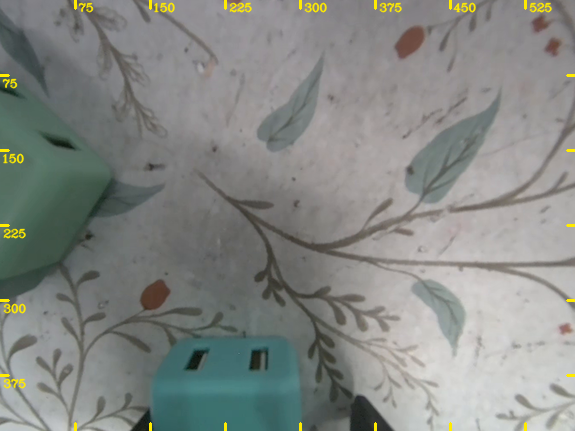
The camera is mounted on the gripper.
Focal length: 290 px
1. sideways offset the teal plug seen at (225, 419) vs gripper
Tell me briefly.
Roughly 0.008m to the left for the teal plug seen at (225, 419).
